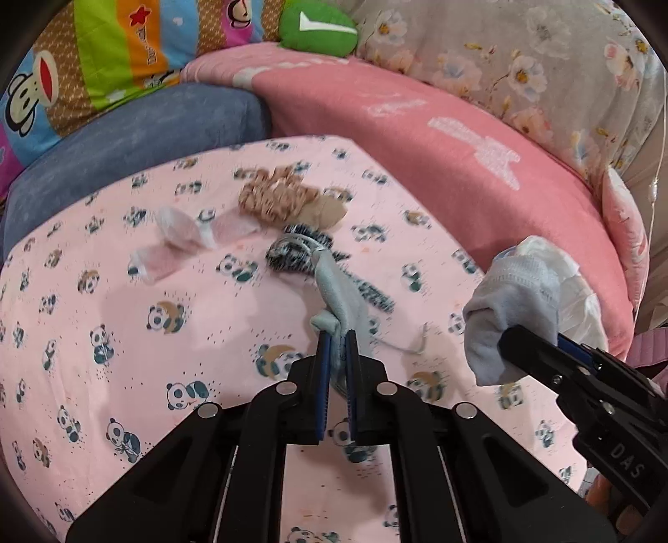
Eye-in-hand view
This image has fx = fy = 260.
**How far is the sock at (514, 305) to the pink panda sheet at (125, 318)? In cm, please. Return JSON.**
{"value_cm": 26.8}

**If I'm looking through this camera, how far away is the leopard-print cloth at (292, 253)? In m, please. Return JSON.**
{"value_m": 0.207}

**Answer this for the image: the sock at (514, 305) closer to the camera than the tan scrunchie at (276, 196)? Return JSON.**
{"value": true}

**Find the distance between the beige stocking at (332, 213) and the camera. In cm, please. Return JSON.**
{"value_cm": 23.5}

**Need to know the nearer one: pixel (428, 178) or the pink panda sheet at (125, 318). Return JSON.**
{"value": "pink panda sheet at (125, 318)"}

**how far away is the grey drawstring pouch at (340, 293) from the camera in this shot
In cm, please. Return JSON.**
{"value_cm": 13.5}

